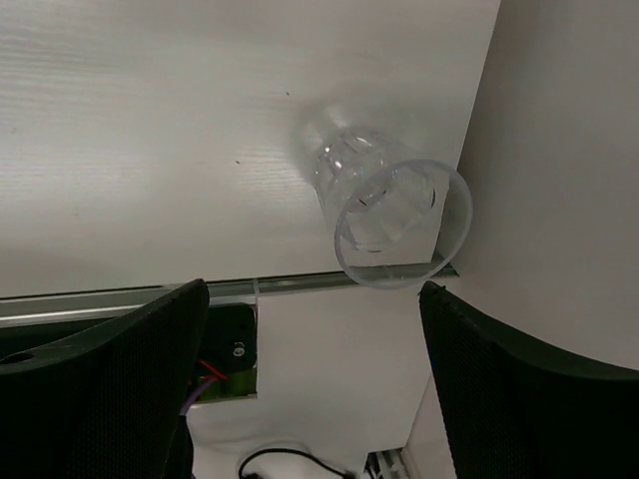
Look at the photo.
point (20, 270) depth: 10.6 inches
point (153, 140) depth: 9.7 inches
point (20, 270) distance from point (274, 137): 7.8 inches
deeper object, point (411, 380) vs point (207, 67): Point (411, 380)
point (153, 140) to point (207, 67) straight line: 2.3 inches
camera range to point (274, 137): 10.5 inches
